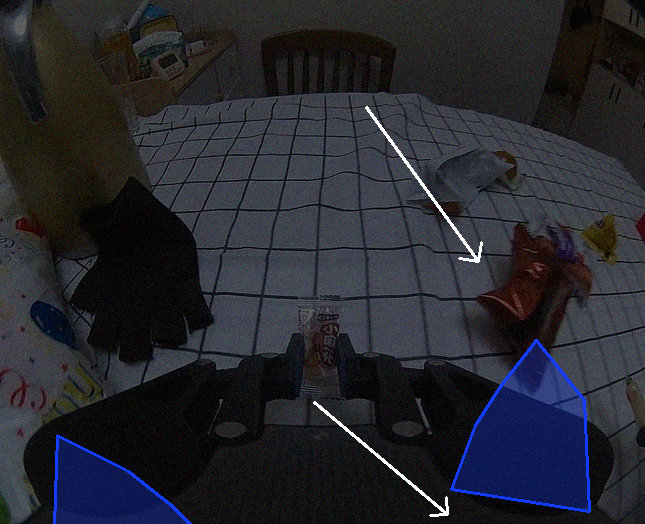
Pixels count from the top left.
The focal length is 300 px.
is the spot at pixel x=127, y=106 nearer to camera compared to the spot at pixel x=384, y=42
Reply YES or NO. YES.
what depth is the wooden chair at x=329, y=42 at Close to 78.6cm.
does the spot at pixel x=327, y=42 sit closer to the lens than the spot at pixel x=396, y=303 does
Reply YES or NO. NO.
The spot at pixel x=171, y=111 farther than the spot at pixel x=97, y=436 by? It's 36.4cm deeper.
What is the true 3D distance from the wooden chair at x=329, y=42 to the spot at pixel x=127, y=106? Close to 71.8cm.
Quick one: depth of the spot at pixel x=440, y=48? 82.0cm, roughly.
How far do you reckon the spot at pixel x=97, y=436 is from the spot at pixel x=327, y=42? Roughly 107.9cm.
